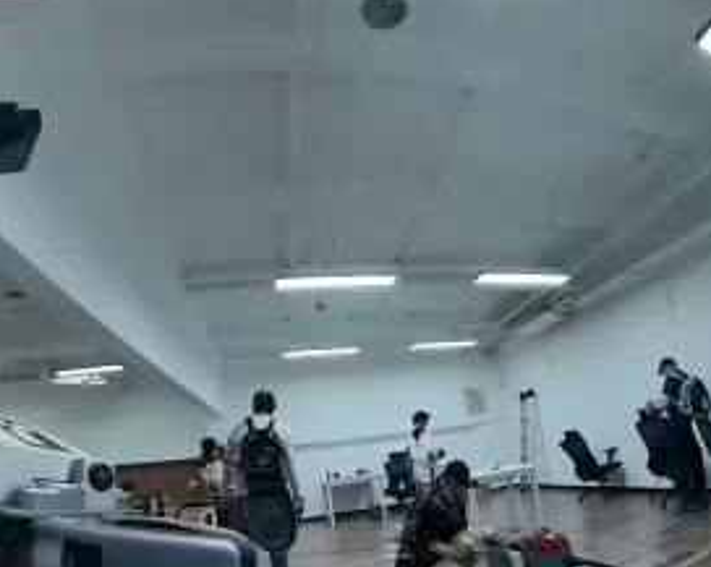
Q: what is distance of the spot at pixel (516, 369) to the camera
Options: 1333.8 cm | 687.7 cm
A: 687.7 cm
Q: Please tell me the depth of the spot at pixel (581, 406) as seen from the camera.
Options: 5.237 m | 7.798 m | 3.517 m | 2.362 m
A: 5.237 m
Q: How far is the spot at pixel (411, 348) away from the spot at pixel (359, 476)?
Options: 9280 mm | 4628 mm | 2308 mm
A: 2308 mm
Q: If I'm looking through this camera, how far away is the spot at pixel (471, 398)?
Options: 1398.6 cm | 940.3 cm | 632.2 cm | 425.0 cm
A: 632.2 cm
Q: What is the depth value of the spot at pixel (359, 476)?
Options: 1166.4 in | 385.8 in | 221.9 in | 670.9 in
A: 221.9 in
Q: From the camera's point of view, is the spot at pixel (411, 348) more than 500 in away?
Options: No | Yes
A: No
